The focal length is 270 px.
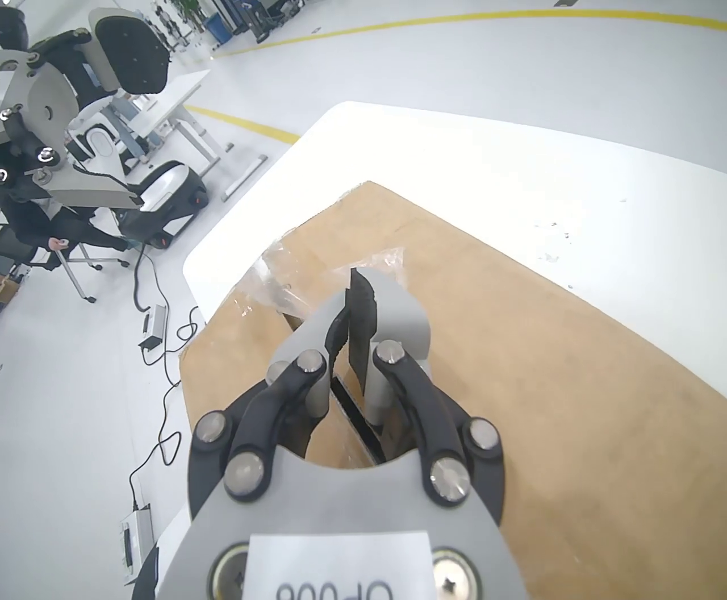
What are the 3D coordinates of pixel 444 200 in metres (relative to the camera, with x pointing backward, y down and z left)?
(-0.399, -0.139, -0.140)

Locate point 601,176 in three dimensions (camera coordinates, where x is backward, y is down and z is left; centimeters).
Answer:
(-30.5, -14.4, -30.8)

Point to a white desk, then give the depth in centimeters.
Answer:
[171, 96], 174.5 centimeters

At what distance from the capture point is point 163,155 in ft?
10.731

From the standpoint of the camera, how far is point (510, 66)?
1365mm

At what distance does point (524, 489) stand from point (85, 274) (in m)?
3.597

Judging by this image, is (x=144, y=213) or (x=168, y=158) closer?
(x=144, y=213)

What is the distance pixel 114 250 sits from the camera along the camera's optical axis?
2480 mm

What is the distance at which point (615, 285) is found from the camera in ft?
0.842

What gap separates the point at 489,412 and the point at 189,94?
222.8cm

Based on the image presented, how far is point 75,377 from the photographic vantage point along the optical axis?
1802 millimetres

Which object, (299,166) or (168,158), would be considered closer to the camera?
(299,166)

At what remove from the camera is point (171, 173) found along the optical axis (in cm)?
197.9

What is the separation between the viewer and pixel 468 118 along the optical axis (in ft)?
1.471

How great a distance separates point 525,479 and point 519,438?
0.63 inches

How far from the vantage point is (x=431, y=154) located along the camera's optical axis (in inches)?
17.83

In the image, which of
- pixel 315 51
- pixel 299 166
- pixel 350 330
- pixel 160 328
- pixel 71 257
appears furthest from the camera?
pixel 315 51

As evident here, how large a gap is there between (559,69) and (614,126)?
1.703 feet
